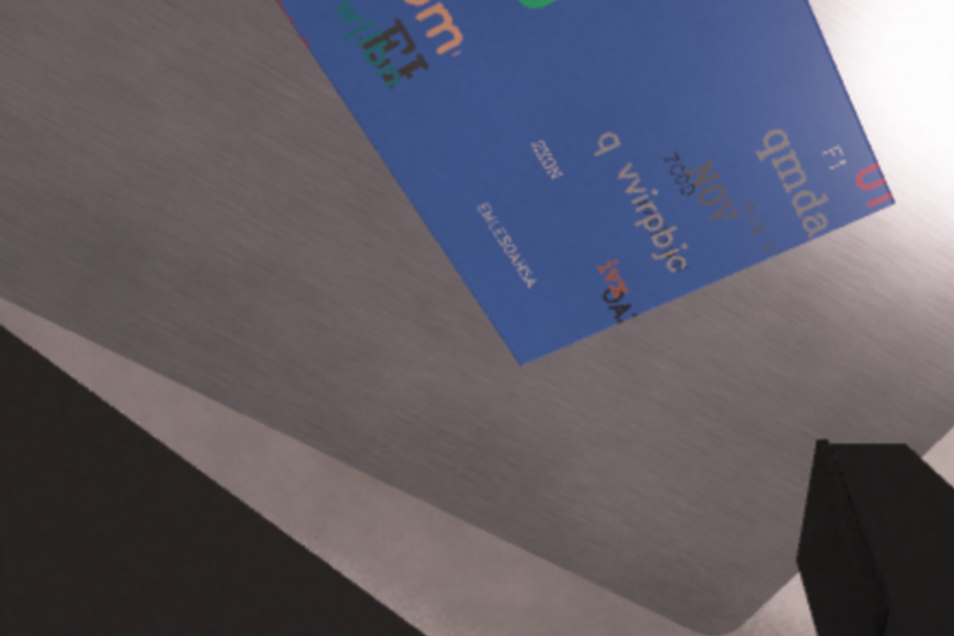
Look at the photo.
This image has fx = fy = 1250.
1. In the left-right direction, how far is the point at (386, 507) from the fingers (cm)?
3.5 left
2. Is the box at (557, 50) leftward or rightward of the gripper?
right
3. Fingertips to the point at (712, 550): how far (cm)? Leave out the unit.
36.5
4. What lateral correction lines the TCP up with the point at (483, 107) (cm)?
0.4 right
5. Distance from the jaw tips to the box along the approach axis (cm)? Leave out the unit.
20.8
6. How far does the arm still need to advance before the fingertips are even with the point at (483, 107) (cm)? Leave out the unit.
20.9
